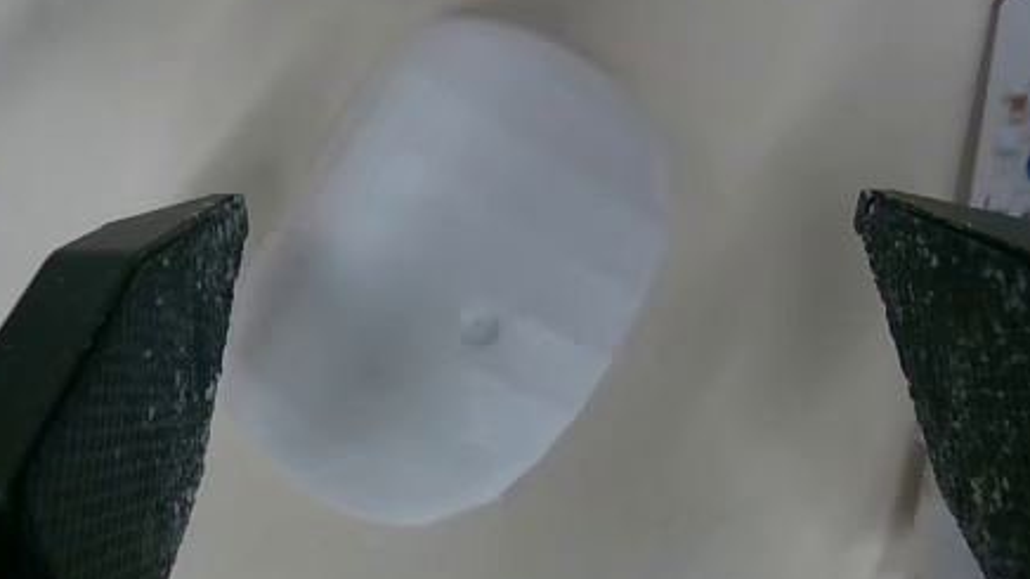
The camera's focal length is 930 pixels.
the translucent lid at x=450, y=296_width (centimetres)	3.9
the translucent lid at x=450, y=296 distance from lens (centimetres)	10.0
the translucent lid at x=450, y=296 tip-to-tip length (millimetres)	58
